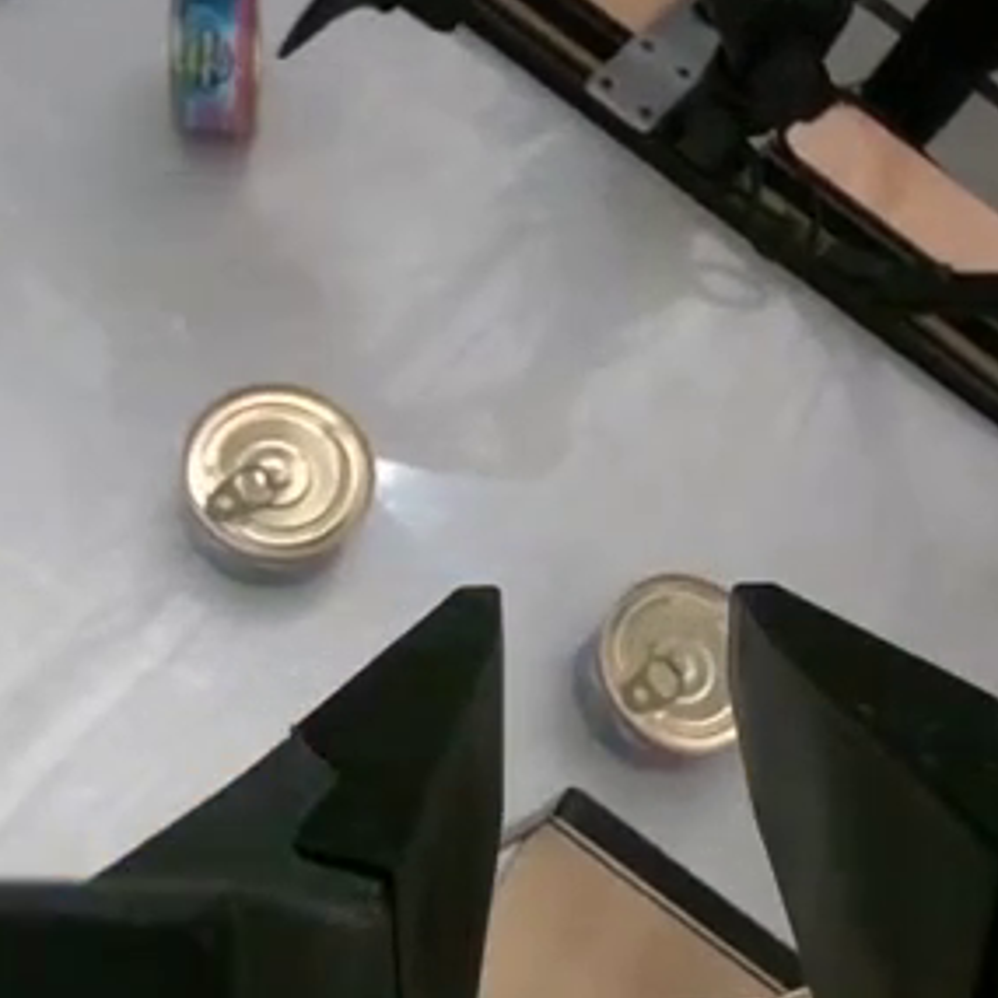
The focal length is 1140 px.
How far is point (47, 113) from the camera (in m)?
0.608
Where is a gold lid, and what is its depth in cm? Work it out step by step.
Location: (660, 649)
Opposite edges: (660, 576), (670, 747)
Apparent size = √((670 - 660)² + (747 - 576)²) = 171 px
Actual size ≈ 7.9 cm
Distance = focal length · actual size / apparent size = 1140 · 7.9 / 171 = 52.7 cm
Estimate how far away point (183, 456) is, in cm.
49.6
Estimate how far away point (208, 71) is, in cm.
59.0
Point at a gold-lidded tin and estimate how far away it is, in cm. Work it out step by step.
Location: (278, 470)
Opposite edges: (278, 386), (278, 576)
Apparent size = 576 - 386 = 190 px
Actual size ≈ 8.7 cm
Distance = focal length · actual size / apparent size = 1140 · 8.7 / 190 = 52.2 cm
